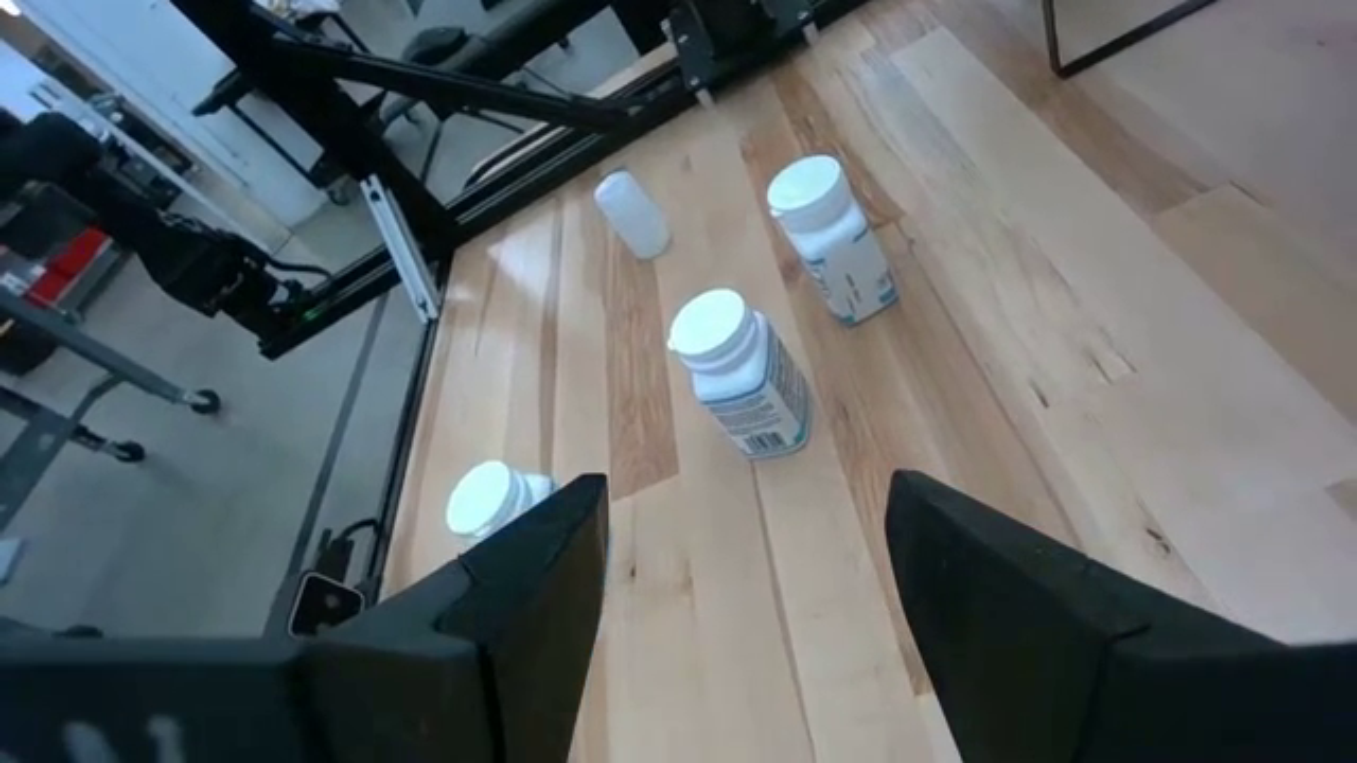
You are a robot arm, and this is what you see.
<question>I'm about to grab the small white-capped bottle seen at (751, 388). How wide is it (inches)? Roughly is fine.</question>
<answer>about 2 in</answer>
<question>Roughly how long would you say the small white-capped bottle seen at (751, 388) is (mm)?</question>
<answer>about 93 mm</answer>
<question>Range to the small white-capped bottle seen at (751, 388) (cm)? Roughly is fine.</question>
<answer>about 32 cm</answer>
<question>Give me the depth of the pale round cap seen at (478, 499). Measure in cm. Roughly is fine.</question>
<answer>about 33 cm</answer>
